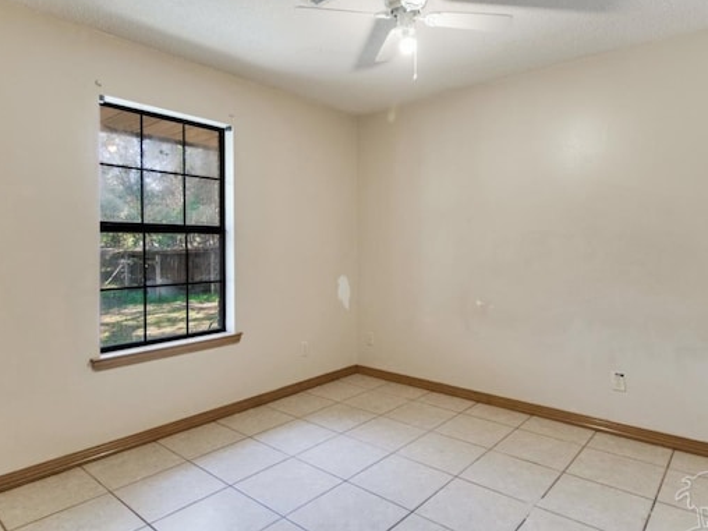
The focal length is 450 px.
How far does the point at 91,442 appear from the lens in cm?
263

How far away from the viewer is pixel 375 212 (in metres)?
4.21

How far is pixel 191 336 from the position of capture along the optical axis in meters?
3.20

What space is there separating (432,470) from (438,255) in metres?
1.77

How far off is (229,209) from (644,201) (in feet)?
9.19

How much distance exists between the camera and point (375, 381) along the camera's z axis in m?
4.17

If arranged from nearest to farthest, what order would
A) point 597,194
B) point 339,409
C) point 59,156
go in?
point 59,156
point 597,194
point 339,409

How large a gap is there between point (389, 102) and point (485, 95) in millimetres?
849

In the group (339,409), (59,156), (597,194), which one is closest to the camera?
(59,156)

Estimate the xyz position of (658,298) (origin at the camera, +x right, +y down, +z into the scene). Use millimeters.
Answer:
(1872, 205, 2737)

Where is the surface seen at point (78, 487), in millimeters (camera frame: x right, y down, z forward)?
(-1409, 1134, 2358)

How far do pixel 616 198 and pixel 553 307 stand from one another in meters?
0.83

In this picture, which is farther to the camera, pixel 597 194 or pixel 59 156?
pixel 597 194

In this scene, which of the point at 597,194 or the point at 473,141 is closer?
the point at 597,194

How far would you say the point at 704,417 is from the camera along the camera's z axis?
2.62m

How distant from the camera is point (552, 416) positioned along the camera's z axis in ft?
10.4

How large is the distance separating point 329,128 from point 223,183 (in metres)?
1.20

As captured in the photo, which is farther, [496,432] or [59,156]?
[496,432]

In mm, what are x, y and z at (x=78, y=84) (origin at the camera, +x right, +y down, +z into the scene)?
(-1550, -1022, 2550)

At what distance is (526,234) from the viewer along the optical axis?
3268 millimetres

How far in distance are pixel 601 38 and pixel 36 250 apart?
11.3 feet

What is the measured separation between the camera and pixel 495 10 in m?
2.36

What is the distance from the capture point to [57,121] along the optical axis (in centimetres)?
248
